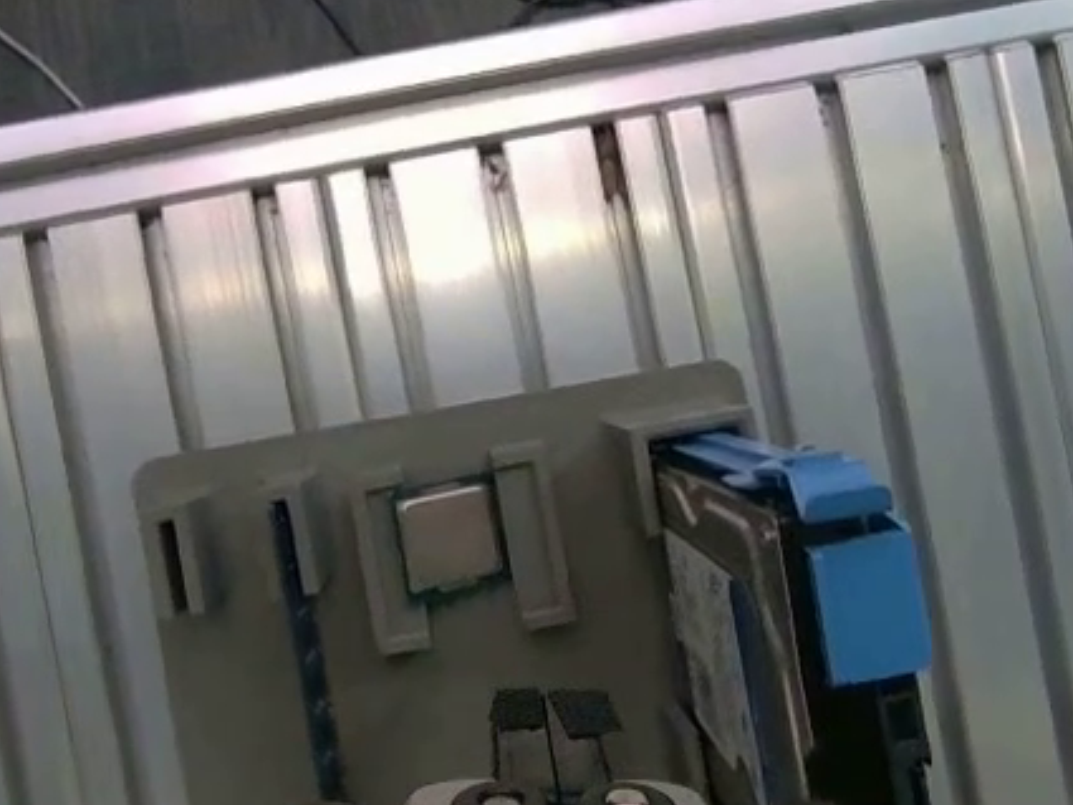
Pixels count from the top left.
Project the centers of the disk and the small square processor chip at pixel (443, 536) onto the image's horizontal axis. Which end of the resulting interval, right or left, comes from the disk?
right
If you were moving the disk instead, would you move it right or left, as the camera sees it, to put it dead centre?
left
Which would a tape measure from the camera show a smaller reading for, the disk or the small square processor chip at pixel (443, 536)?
the disk
